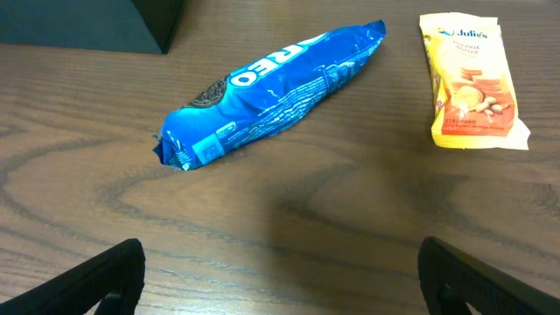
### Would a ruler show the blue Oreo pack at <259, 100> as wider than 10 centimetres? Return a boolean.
false

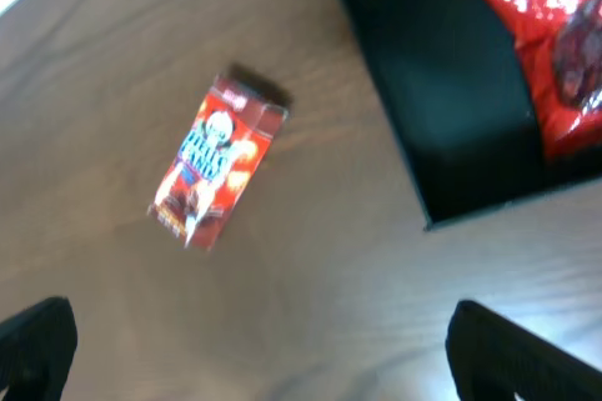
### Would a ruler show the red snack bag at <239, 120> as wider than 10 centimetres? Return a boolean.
false

